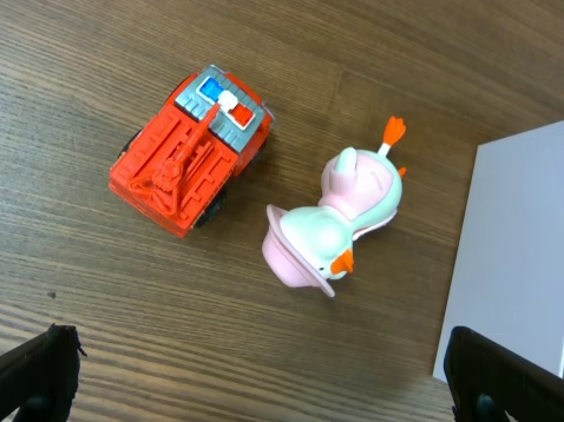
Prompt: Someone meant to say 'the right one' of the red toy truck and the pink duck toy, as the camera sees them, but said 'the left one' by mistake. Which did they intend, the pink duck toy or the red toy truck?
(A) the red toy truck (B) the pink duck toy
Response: B

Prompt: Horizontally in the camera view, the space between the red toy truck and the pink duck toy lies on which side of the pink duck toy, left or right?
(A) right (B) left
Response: B

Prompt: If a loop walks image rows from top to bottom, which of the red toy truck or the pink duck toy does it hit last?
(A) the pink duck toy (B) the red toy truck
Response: A

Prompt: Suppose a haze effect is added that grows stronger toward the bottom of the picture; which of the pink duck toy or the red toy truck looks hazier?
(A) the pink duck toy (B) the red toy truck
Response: A

